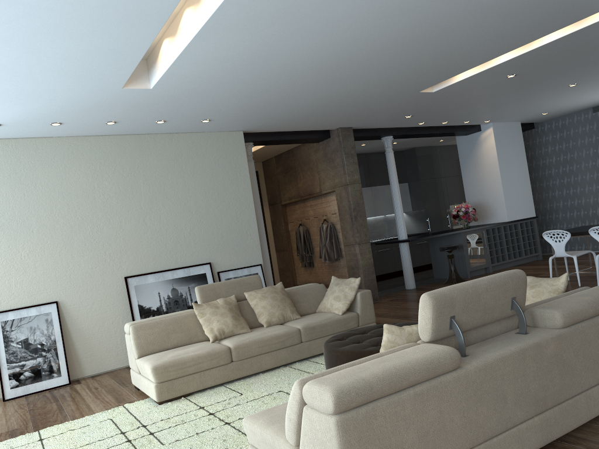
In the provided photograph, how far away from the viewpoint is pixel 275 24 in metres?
4.08

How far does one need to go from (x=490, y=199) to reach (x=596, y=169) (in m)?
2.23

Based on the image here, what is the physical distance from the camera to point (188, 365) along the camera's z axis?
477cm

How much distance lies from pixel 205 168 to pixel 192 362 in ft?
11.0

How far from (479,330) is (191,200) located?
5094mm

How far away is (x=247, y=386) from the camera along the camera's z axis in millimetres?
4798

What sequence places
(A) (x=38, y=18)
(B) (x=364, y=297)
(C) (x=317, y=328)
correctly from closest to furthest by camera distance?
(A) (x=38, y=18) → (C) (x=317, y=328) → (B) (x=364, y=297)

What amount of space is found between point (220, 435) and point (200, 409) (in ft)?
2.32

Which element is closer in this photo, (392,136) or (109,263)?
(109,263)

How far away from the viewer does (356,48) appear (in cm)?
490

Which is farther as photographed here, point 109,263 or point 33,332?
point 109,263

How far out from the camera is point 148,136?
7.03 meters

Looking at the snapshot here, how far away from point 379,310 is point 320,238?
211 centimetres

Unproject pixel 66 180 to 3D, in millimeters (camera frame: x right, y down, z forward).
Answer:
(-2901, -542, 6455)

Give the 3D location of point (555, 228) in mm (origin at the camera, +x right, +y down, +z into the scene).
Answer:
(5776, 86, 11708)

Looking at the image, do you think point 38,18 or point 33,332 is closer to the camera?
point 38,18

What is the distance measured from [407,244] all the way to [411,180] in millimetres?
3510

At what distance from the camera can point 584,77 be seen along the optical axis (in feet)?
25.3

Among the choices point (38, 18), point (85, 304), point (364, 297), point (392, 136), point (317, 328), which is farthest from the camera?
point (392, 136)

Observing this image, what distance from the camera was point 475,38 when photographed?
5154 millimetres

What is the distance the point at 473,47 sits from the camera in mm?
5425

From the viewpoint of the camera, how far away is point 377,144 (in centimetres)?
1125

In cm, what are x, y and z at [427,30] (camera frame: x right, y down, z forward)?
(116, -177, 473)
